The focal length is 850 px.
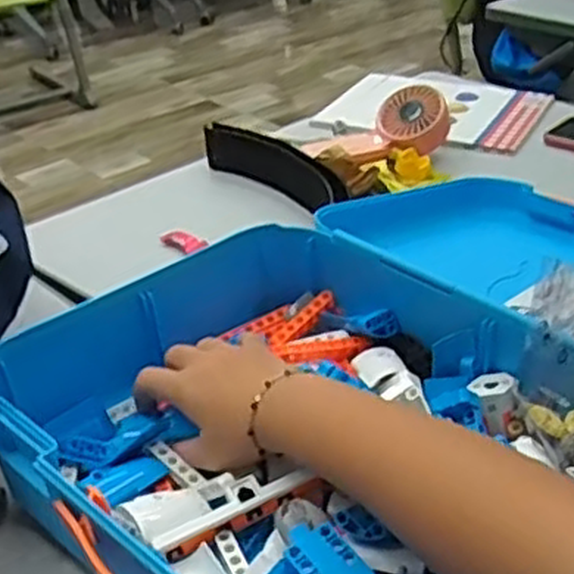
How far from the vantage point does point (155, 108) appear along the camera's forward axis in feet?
8.716

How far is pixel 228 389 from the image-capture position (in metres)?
0.524

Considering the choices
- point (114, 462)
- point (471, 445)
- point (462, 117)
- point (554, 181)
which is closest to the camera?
point (471, 445)

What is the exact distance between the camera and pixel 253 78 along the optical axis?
9.087 feet

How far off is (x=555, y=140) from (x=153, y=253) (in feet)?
1.572

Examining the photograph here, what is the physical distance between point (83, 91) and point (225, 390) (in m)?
2.301

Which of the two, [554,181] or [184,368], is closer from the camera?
[184,368]

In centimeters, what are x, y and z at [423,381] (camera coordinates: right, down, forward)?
(9.2, 6.4, 56.6)

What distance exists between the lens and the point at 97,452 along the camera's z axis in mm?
550

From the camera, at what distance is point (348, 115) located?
1.087 metres

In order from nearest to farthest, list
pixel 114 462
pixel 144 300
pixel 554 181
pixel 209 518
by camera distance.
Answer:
pixel 209 518 → pixel 114 462 → pixel 144 300 → pixel 554 181

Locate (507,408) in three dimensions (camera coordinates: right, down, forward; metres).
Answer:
(0.142, 0.078, 0.535)

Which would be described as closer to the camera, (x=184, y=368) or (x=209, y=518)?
(x=209, y=518)

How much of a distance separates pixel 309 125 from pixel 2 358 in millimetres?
614

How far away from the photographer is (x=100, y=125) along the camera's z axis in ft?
8.558

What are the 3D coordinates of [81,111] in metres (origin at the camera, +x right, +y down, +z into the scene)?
(-0.590, -0.504, 2.674)

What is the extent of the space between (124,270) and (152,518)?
1.155 ft

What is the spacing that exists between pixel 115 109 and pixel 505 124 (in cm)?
182.0

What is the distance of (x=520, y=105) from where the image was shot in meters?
1.074

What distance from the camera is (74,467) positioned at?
0.543 m

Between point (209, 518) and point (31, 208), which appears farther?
point (31, 208)

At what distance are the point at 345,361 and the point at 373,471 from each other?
0.689 ft

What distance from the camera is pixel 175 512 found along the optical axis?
19.76 inches
